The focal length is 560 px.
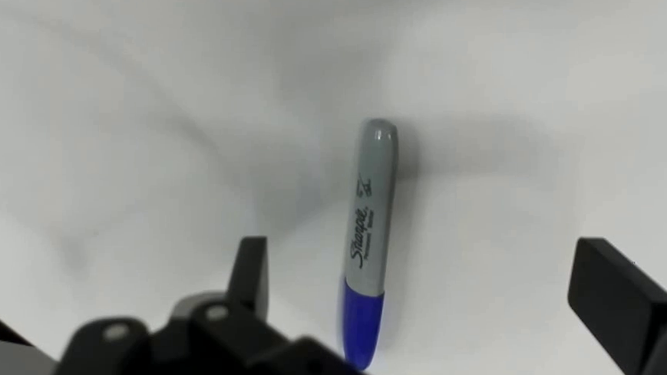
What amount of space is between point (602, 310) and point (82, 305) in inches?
10.01

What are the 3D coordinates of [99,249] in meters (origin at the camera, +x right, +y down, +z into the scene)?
(-0.118, 0.031, 0.281)

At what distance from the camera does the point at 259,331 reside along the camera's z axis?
108mm

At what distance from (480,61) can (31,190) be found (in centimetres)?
21.5

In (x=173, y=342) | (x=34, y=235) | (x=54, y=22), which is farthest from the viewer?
(x=34, y=235)

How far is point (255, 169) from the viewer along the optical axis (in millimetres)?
266

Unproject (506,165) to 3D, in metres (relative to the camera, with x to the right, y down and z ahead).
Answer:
(0.083, -0.011, 0.275)

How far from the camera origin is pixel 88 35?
23.2 cm

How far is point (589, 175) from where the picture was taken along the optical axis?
0.921 ft

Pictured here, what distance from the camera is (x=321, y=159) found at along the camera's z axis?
26.7 centimetres

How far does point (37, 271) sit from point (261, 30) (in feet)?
0.557

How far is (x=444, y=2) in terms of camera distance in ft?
0.778

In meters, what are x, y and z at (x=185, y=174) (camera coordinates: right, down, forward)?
(-0.070, -0.006, 0.265)

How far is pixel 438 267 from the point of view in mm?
302

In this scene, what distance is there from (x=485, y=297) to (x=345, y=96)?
0.474ft

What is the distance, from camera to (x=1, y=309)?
29.1cm

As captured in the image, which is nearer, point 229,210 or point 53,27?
point 53,27

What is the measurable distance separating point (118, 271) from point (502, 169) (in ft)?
0.656

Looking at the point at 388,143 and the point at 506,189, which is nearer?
the point at 388,143

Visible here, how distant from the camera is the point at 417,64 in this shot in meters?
0.248

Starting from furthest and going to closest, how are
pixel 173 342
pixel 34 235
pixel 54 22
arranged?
pixel 34 235
pixel 54 22
pixel 173 342

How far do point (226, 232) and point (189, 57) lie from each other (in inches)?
3.53

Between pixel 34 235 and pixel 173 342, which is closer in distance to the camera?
pixel 173 342
